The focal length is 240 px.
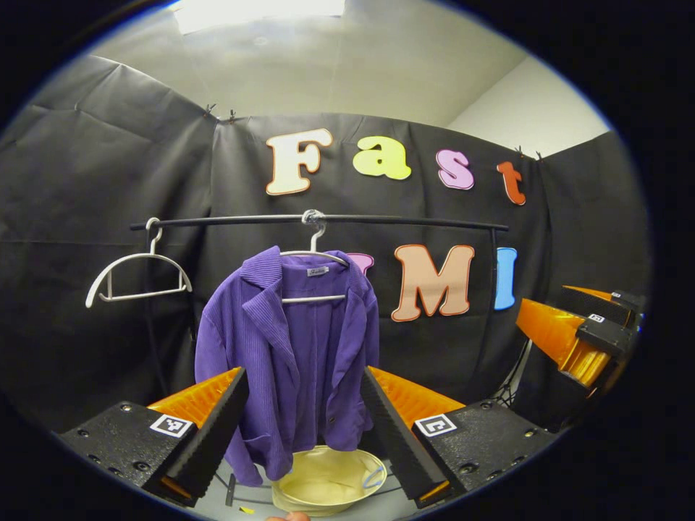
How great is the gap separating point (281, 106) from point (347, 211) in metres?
0.74

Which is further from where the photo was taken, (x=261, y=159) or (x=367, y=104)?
(x=367, y=104)

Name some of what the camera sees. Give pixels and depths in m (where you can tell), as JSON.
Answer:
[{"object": "black rail", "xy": [321, 218], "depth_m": 0.363}, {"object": "single purple jacket", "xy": [288, 347]}]

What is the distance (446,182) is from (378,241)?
0.42 metres

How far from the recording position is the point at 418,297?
0.78 m

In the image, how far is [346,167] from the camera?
0.76m

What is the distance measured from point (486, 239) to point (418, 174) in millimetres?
406

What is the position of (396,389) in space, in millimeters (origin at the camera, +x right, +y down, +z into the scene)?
(31, 82, 111)

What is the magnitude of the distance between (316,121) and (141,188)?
70.6 cm

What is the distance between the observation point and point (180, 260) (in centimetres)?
58.8

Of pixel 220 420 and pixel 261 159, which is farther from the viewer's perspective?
pixel 261 159

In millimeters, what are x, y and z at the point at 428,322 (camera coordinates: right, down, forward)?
(300, 247, 777)

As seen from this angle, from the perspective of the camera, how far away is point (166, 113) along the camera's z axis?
42.9 cm

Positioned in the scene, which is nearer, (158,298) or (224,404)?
(224,404)

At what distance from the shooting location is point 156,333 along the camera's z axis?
0.46 meters

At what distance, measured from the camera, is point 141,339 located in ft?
1.31

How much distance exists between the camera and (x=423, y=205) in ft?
2.62

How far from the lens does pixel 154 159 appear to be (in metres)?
0.43
